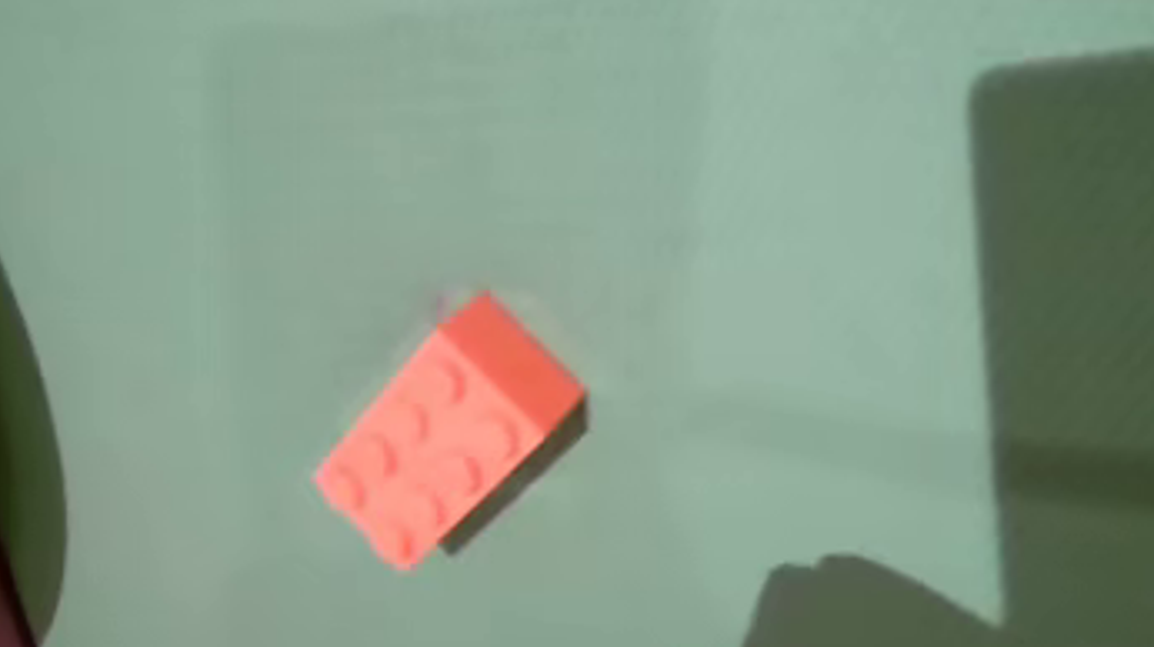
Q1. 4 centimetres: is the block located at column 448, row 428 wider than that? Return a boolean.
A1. False

